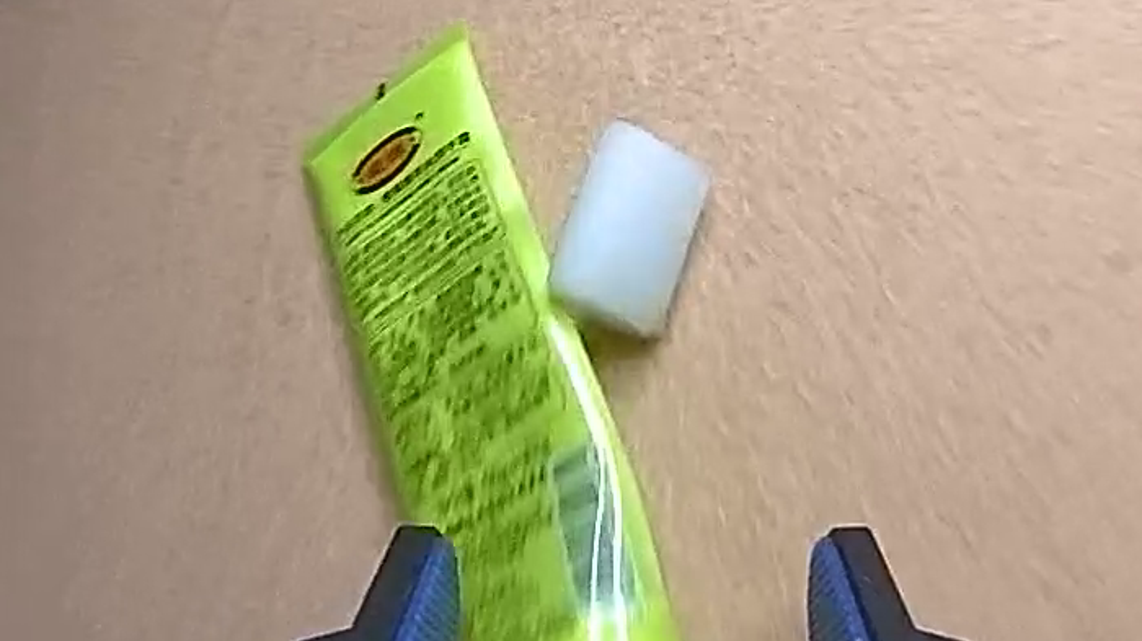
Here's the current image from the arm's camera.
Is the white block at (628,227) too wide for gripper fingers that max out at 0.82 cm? yes
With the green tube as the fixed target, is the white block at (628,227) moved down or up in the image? down
